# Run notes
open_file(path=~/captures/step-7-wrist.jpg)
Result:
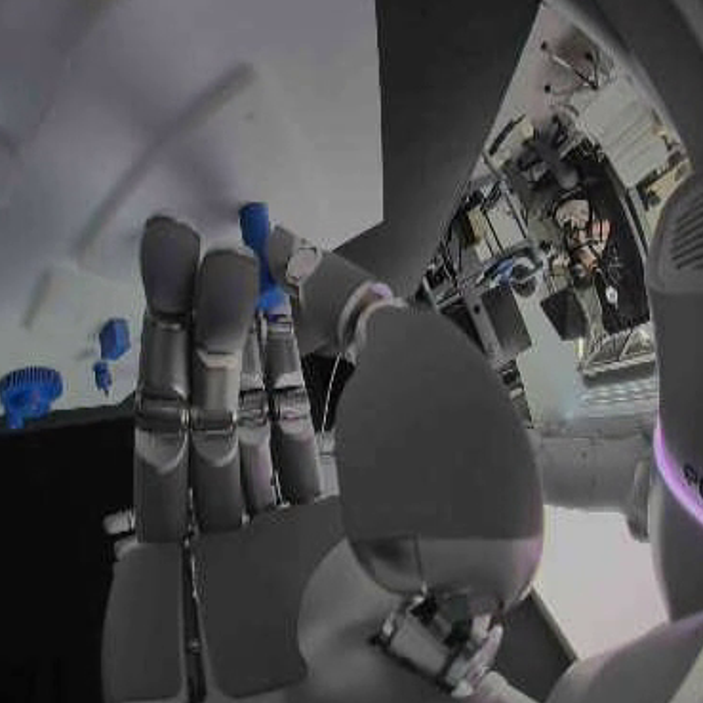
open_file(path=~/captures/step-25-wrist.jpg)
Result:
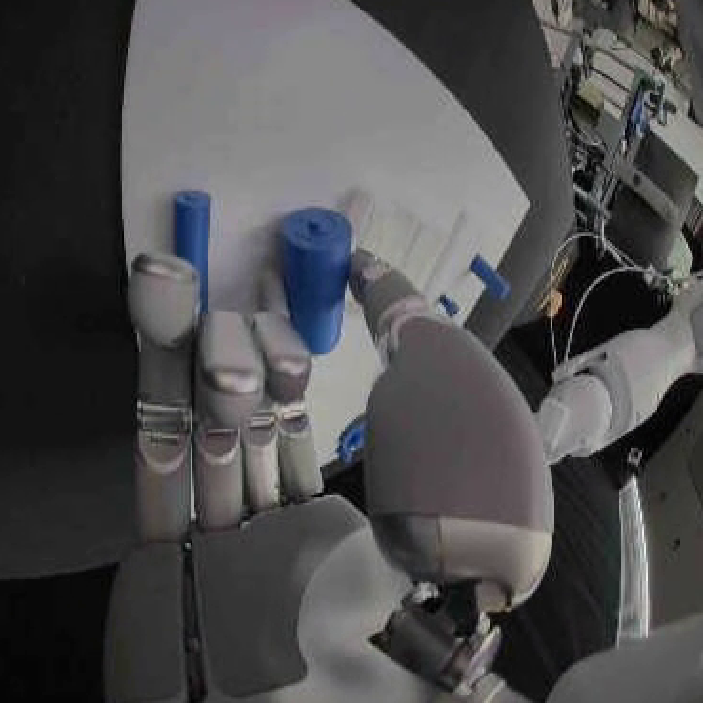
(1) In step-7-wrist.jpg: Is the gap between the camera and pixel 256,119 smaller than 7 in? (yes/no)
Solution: yes
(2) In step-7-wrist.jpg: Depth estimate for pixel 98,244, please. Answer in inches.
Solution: 3.1 in
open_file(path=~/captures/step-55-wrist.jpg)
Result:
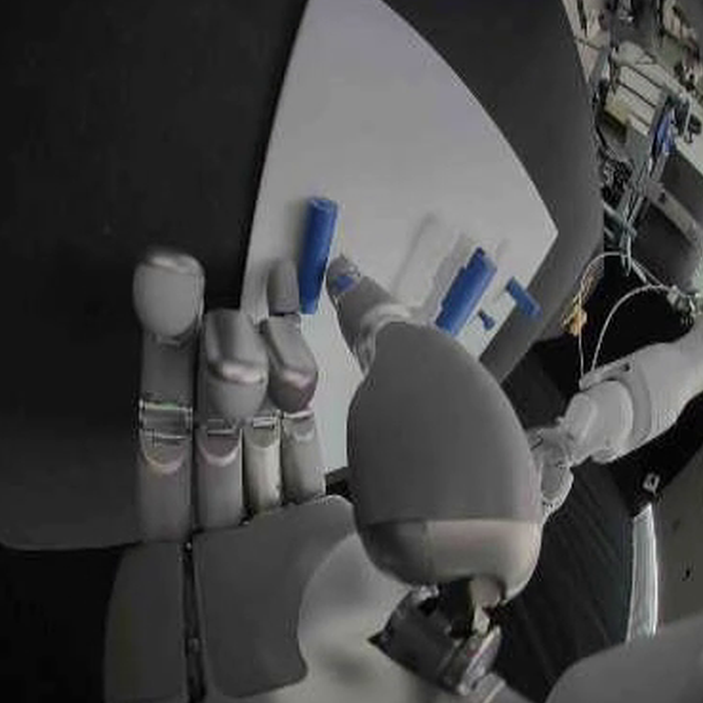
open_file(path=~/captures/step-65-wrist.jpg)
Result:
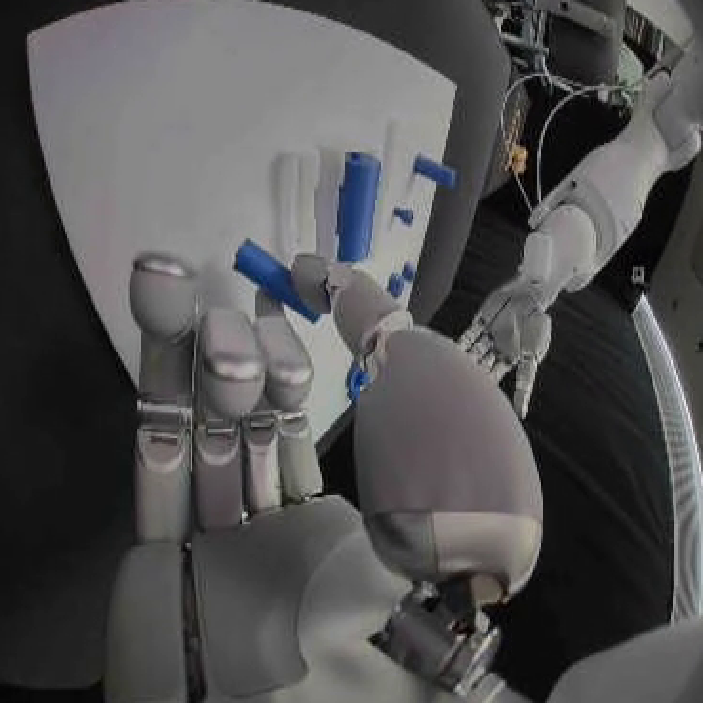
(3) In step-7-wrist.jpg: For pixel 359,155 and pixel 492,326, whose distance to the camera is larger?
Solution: pixel 492,326
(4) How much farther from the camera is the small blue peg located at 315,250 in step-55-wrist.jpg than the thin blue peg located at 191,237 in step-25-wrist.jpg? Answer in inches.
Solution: 1.5 in
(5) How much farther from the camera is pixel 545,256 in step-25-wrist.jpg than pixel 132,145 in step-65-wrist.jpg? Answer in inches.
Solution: 16.5 in
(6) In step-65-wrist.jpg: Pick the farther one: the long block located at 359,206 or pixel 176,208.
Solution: the long block located at 359,206
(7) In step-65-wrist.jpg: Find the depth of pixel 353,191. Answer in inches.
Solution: 6.2 in
